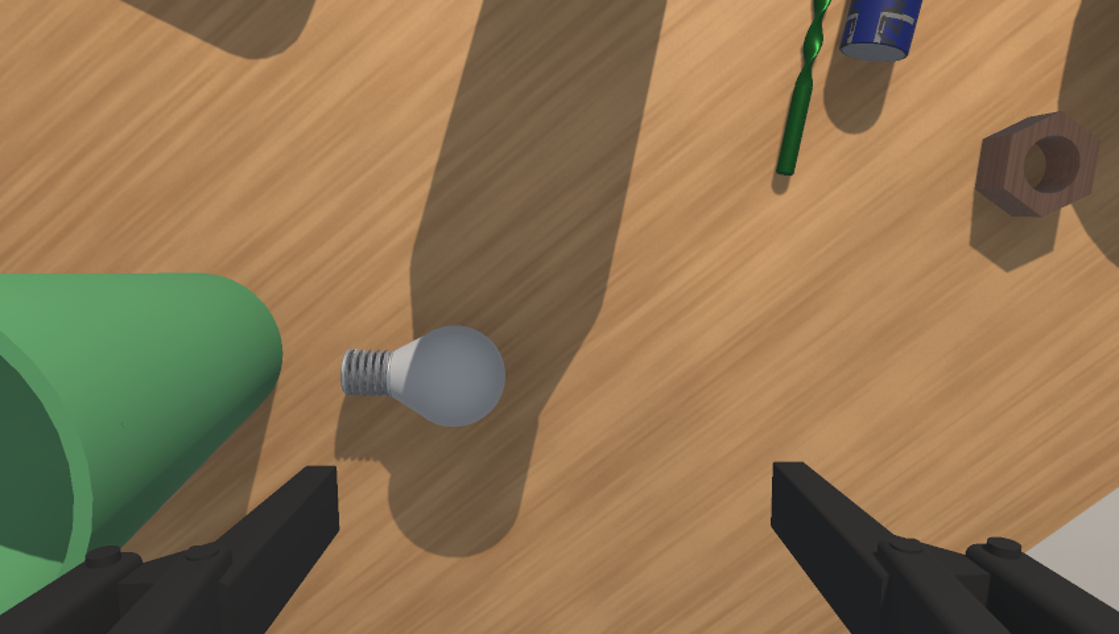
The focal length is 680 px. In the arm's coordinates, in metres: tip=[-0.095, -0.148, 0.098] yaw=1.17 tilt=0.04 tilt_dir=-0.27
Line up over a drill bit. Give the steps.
Drill bit: at (801, 94)
Spot straight below the gripper: (553, 411)
Offset right in the picture: about 0.073 m
Offset up in the picture: about 0.096 m
Picture right, in the arm's axes = (cos(yaw), sin(yaw)) = (cos(1.17), sin(1.17)) = (0.390, 0.921)
Picture up, in the arm's axes = (-sin(yaw), cos(yaw)) = (-0.921, 0.390)
Move = offset right * picture right + offset up * picture up = 0.073 * (0.390, 0.921) + 0.096 * (-0.921, 0.390) = (-0.060, 0.105) m
Target = tip + move = (-0.095, -0.148) + (-0.060, 0.105) = (-0.155, -0.043) m
Length of the move = sqrt((-0.060)^2 + 0.105^2) = 0.121 m
Lined up already (within 0.02 m)? 0.121 >= 0.02, so no
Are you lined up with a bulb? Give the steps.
Bulb: at (433, 375)
Spot straight below the gripper: (553, 411)
Offset right in the picture: about -0.032 m
Offset up in the picture: about 0.019 m
Picture right, in the arm's axes = (cos(yaw), sin(yaw)) = (cos(1.17), sin(1.17)) = (0.390, 0.921)
Picture up, in the arm's axes = (-sin(yaw), cos(yaw)) = (-0.921, 0.390)
Move = offset right * picture right + offset up * picture up = -0.032 * (0.390, 0.921) + 0.019 * (-0.921, 0.390) = (-0.030, -0.022) m
Target = tip + move = (-0.095, -0.148) + (-0.030, -0.022) = (-0.125, -0.170) m
Length of the move = sqrt((-0.030)^2 + (-0.022)^2) = 0.037 m
Lined up (within 0.02 m)? 0.037 >= 0.02, so no
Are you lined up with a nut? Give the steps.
Nut: at (1061, 168)
Spot straight below the gripper: (553, 411)
Offset right in the picture: about 0.151 m
Offset up in the picture: about 0.074 m
Picture right, in the arm's axes = (cos(yaw), sin(yaw)) = (cos(1.17), sin(1.17)) = (0.390, 0.921)
Picture up, in the arm's axes = (-sin(yaw), cos(yaw)) = (-0.921, 0.390)
Move = offset right * picture right + offset up * picture up = 0.151 * (0.390, 0.921) + 0.074 * (-0.921, 0.390) = (-0.009, 0.168) m
Target = tip + move = (-0.095, -0.148) + (-0.009, 0.168) = (-0.104, 0.020) m
Length of the move = sqrt((-0.009)^2 + 0.168^2) = 0.168 m
Lined up (within 0.02 m)? 0.168 >= 0.02, so no
